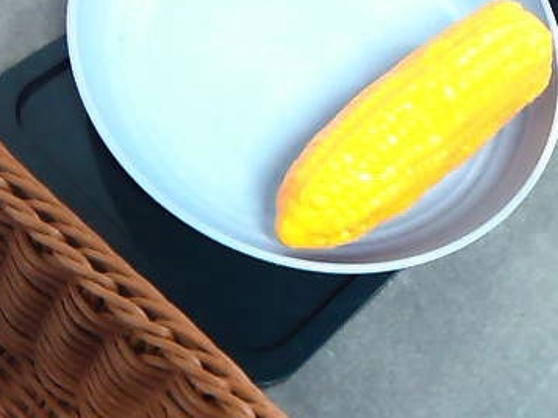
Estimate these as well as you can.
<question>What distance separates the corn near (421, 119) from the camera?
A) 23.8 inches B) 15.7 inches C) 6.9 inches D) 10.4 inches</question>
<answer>D</answer>
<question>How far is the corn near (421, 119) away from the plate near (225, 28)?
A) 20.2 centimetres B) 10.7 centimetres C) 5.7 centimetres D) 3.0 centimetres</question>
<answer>B</answer>
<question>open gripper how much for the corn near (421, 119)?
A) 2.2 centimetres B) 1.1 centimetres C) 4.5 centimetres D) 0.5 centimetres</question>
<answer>C</answer>
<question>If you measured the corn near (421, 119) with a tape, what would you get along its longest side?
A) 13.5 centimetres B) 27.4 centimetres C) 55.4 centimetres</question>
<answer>A</answer>
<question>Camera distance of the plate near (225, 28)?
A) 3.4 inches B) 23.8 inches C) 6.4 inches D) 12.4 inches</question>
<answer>D</answer>
